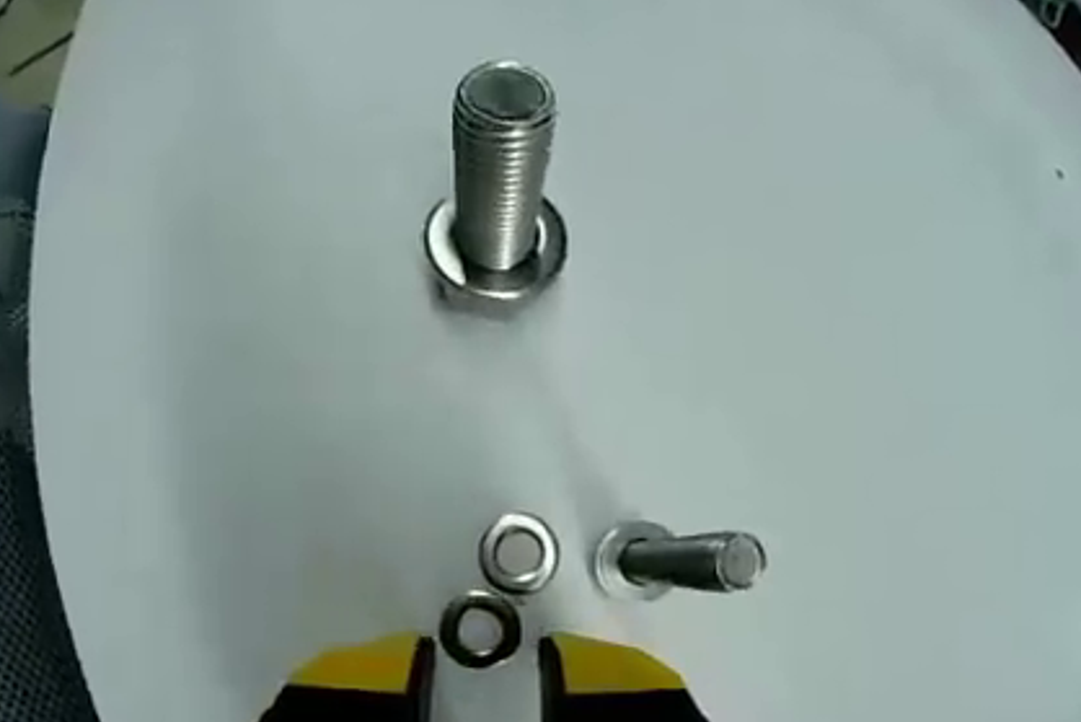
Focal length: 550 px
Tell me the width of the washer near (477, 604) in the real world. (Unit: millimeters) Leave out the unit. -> 19
